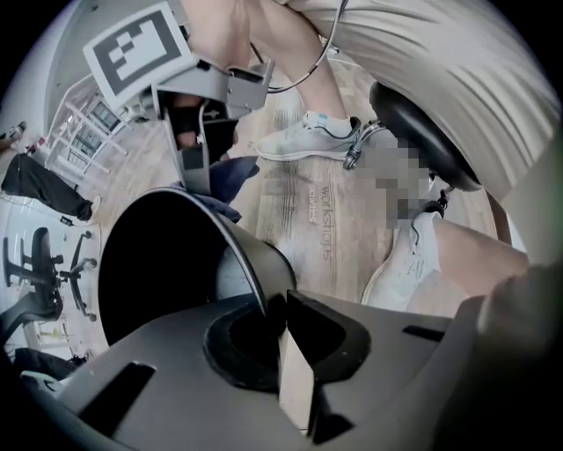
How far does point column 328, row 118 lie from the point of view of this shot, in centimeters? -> About 25.4 centimeters from the camera.
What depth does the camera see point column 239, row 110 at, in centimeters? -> About 11.0 centimeters.
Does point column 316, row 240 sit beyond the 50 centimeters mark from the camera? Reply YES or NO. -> NO.
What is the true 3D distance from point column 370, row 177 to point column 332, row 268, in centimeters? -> Approximately 27.9 centimeters.
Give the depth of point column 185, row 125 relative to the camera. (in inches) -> That's 3.3 inches.
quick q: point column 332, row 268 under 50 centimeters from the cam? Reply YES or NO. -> YES.
